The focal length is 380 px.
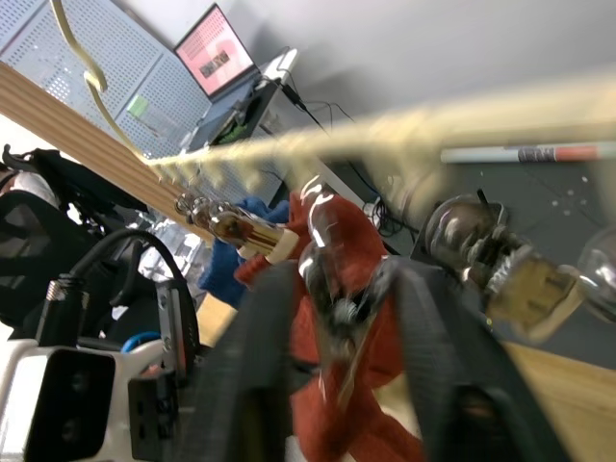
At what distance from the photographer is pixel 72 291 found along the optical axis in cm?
17.2

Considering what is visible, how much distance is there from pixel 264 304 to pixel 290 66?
1126 mm

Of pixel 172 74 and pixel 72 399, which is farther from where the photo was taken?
pixel 172 74

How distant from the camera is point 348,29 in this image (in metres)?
1.098

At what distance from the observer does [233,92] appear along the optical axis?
1.337 metres

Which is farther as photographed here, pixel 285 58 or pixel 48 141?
pixel 285 58

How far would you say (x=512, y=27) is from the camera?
2.804 ft

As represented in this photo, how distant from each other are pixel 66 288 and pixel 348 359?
5.51 inches

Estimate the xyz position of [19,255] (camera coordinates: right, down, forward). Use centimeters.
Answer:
(-88.1, 8.2, 113.4)

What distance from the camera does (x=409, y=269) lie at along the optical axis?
0.296 ft

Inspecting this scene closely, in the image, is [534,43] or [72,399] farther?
[534,43]

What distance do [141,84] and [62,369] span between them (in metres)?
1.614

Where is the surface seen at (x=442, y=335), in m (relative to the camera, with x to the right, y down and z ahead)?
(0.025, 0.020, 0.069)

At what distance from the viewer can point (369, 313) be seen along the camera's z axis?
9.7 cm

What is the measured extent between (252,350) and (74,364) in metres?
0.123

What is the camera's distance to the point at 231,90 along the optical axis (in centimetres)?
137.7

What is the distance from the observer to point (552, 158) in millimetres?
1076
